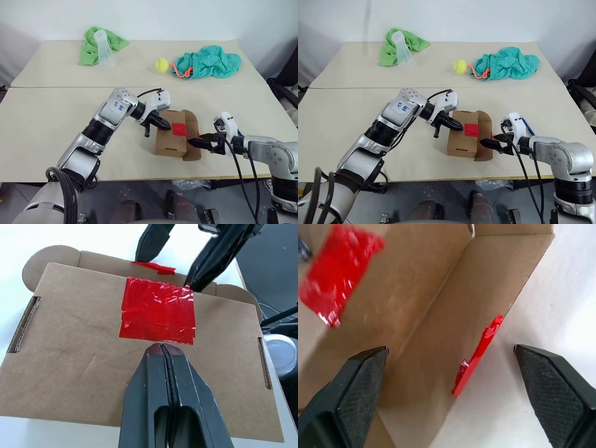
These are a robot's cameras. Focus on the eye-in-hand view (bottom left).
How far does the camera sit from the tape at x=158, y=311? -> 11.9 centimeters.
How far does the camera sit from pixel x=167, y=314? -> 12.0 centimeters.
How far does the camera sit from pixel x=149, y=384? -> 6.3 centimeters.
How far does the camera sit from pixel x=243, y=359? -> 11.4 centimeters.
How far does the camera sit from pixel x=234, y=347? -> 11.7 centimeters.
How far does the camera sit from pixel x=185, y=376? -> 6.8 centimeters.
